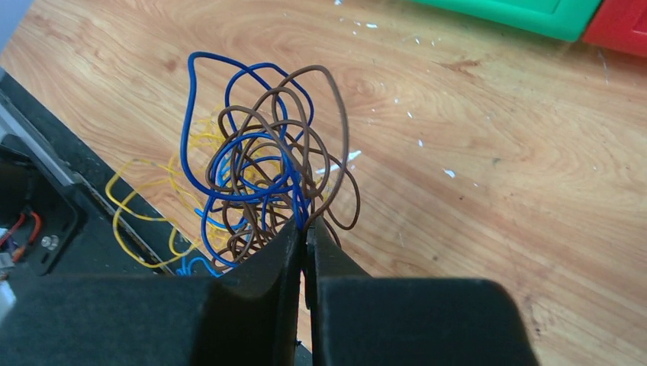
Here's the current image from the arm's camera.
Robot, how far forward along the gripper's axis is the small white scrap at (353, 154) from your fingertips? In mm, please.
75 mm
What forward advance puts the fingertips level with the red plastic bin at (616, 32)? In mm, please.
69 mm
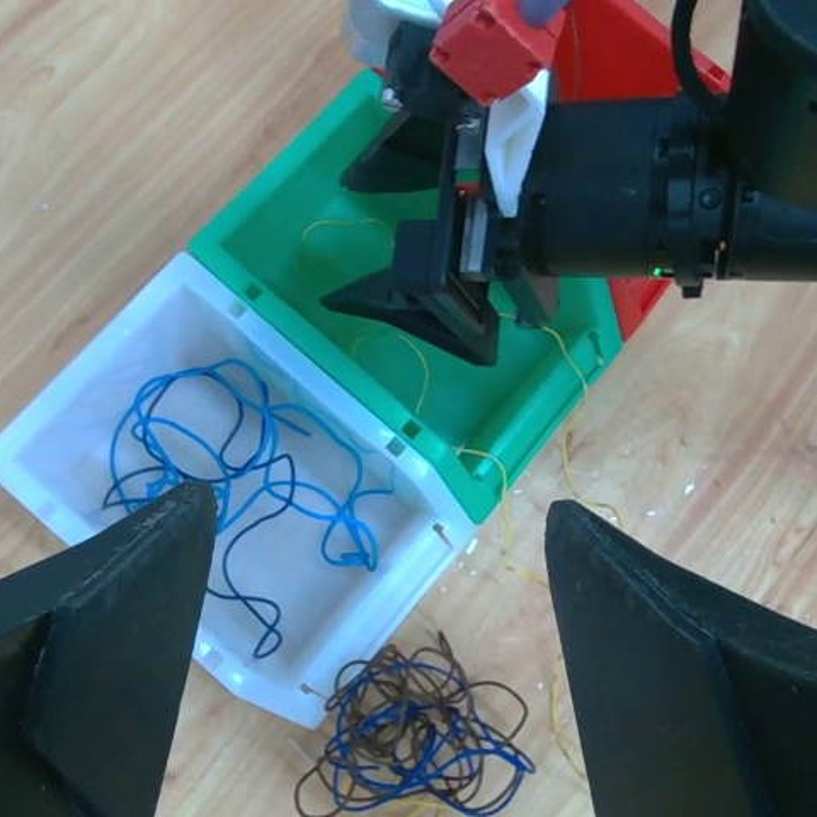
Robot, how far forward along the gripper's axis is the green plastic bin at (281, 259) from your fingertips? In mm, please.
233 mm
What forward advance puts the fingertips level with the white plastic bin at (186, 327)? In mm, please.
168 mm
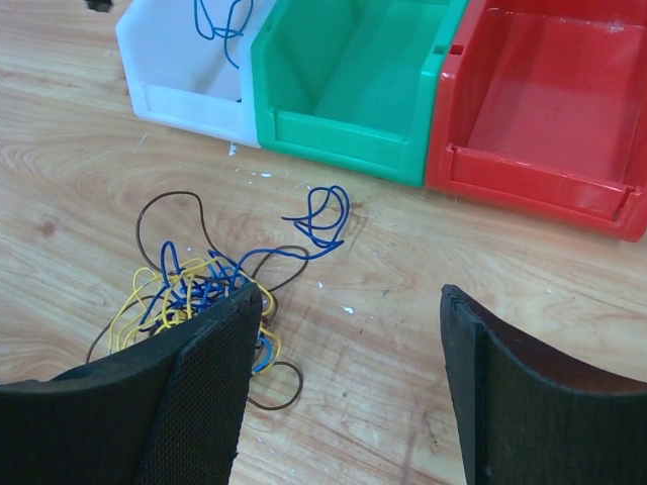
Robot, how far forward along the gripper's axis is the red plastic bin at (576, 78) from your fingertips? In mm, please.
193 mm
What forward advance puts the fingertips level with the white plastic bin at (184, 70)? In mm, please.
260 mm
